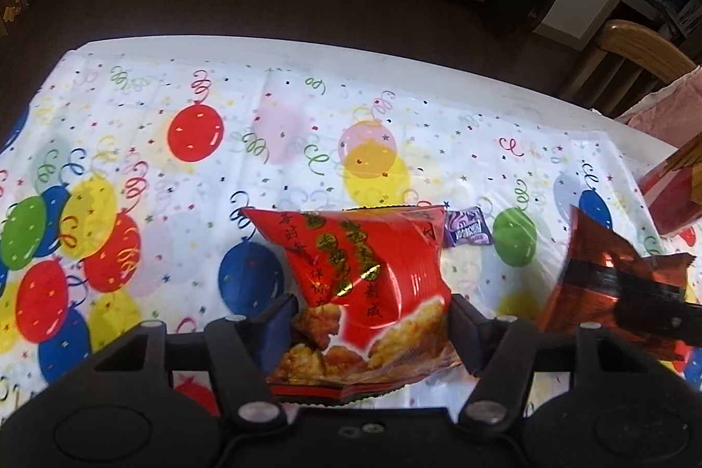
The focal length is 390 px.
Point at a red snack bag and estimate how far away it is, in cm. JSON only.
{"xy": [366, 269], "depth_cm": 13.4}
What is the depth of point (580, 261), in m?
0.188
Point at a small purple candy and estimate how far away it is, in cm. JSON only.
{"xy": [466, 226], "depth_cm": 26.0}
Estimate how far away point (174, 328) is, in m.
0.185
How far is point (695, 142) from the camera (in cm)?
25.6
